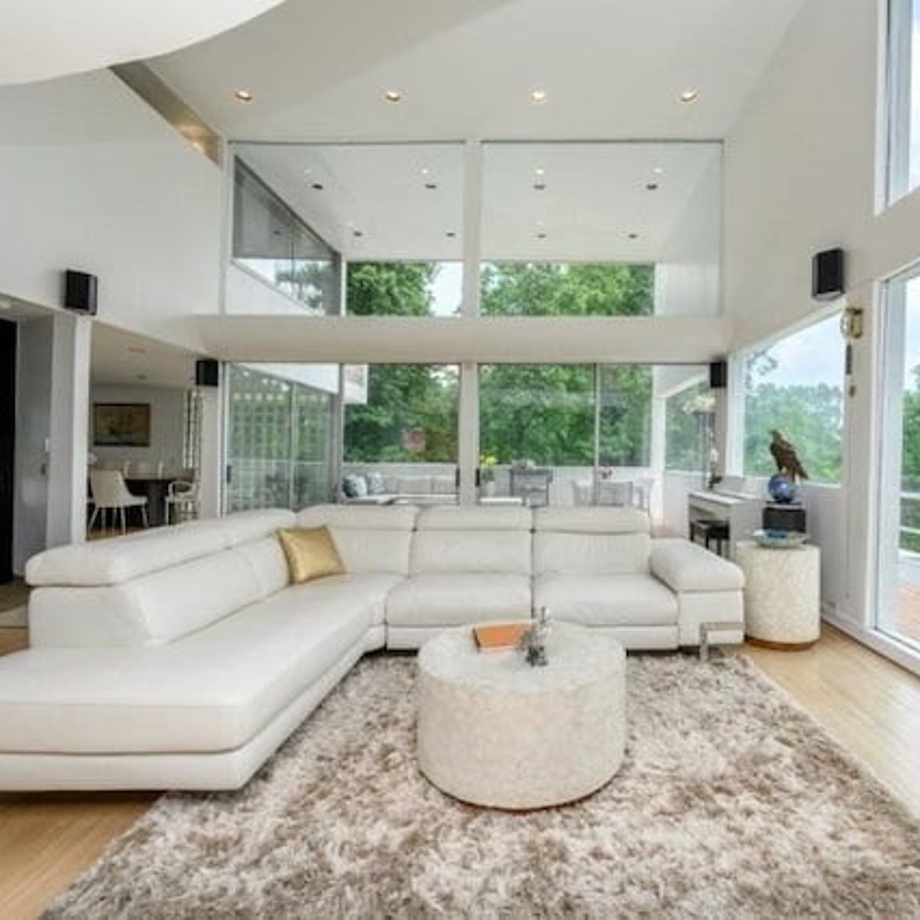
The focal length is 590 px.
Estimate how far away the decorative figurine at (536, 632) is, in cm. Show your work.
Edge pixels: (539, 607), (538, 667)
Physical size ≈ 23.2 cm
Size in pixels = sqrt((539 - 538)^2 + (667 - 607)^2) = 60 px
Depth = focal length * physical size / size in pixels = 590 * 23.2 / 60 = 228.1 cm
